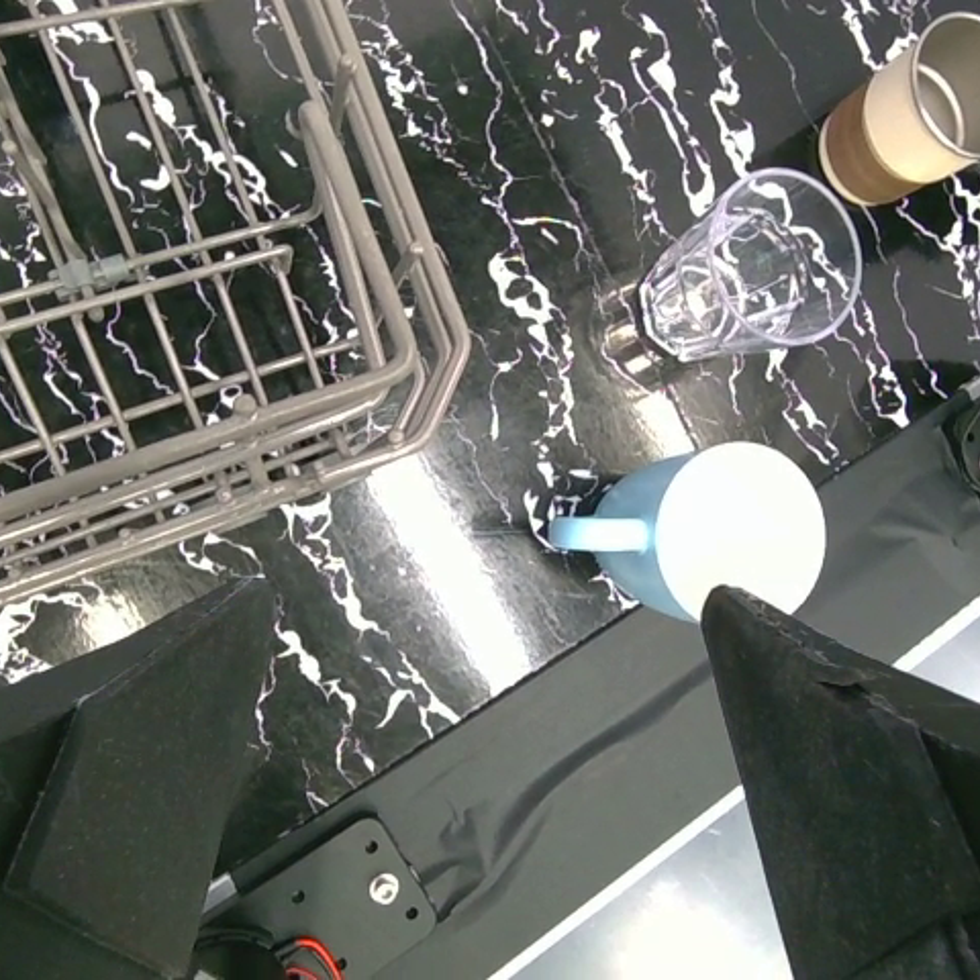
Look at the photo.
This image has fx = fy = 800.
> Say which is nearer to the lens: the blue mug or the metal cup.
the blue mug
> Longest visible extent of the blue mug?
12 cm
> For a two-finger grasp, how wide is the blue mug?
7 cm
